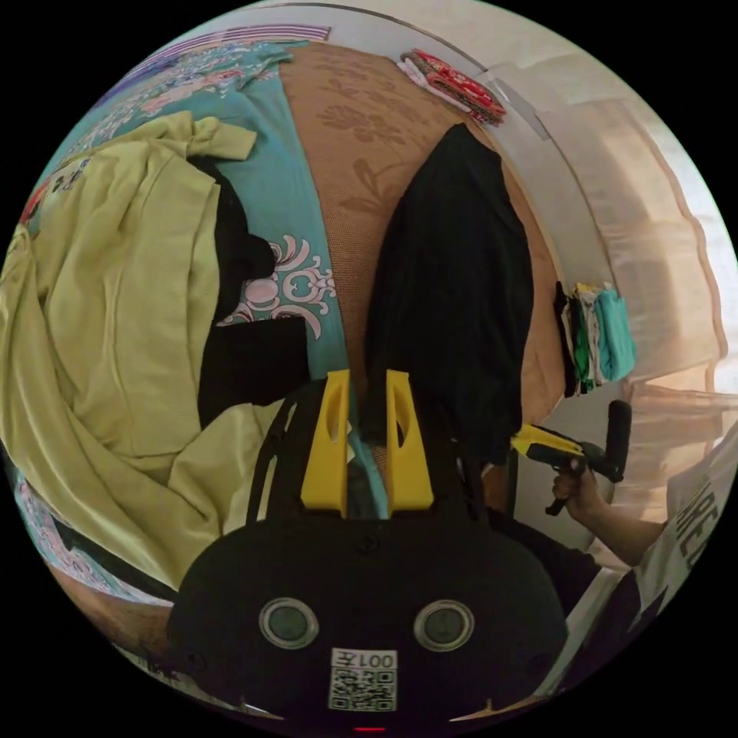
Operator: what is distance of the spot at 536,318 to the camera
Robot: 461 millimetres
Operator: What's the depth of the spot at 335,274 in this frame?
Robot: 226 millimetres
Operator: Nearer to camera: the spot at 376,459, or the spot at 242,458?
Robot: The spot at 242,458
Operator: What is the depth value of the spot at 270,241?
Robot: 194 millimetres
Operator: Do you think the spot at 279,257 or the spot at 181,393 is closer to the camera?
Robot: The spot at 181,393
